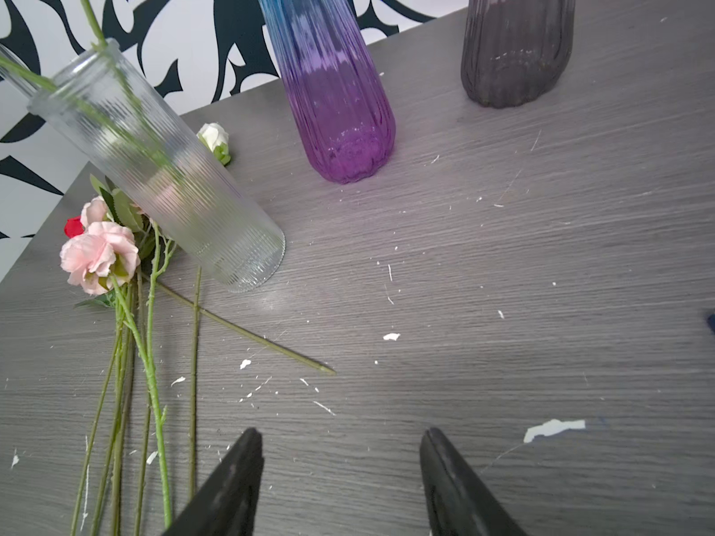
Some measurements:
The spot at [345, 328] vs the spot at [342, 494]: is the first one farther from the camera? yes
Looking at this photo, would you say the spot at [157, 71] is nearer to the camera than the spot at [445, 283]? no
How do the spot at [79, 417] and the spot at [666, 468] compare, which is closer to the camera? the spot at [666, 468]
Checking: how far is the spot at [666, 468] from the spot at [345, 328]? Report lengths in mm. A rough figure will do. 201 mm
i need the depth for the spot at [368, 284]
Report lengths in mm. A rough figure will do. 274 mm
